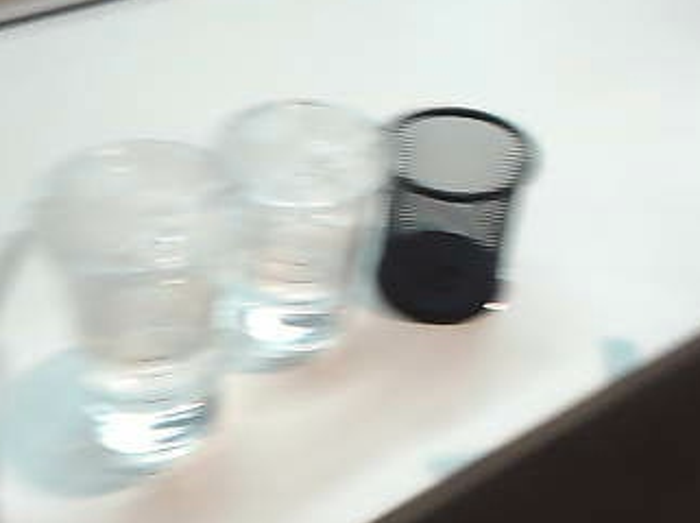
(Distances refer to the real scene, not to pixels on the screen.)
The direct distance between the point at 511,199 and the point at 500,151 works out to 5.1 centimeters.
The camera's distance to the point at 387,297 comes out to 60.8 centimeters.
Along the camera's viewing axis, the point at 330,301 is 54.9 centimeters out.
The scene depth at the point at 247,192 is 48.6 centimeters.
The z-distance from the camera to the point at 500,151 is 58.9 centimeters.
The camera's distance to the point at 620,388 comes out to 57.9 centimeters.
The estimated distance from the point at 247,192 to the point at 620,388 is 25.2 centimeters.
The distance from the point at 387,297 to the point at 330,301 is 6.8 centimeters.
